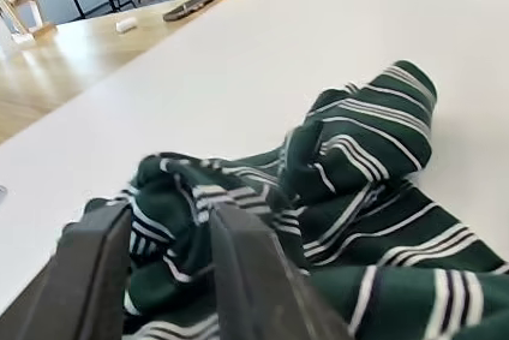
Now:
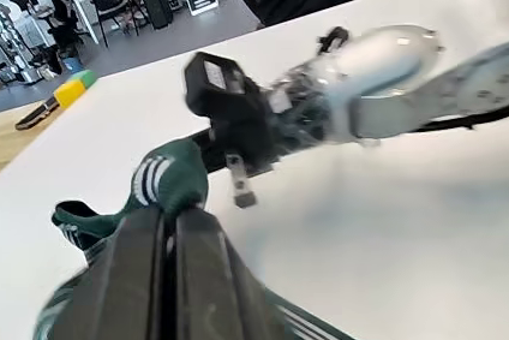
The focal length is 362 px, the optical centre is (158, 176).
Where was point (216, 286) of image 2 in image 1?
on the gripper
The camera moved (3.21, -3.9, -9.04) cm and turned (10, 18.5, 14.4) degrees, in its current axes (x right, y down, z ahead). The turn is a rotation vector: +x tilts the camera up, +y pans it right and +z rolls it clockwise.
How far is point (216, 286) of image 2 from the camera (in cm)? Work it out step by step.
Same point in image 1: it moves with the camera, so can't triangulate
Depth ≈ 6.3 cm
